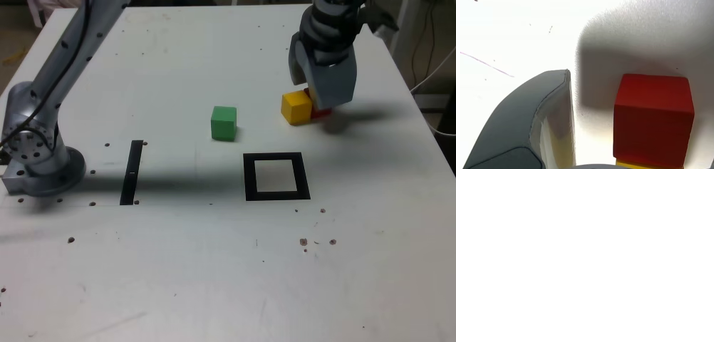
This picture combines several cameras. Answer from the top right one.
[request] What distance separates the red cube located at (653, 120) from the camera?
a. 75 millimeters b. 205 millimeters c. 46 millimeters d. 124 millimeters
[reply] d. 124 millimeters
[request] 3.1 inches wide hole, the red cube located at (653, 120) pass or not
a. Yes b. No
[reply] a. Yes
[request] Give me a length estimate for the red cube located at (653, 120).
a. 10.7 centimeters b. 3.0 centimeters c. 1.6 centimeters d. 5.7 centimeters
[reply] d. 5.7 centimeters
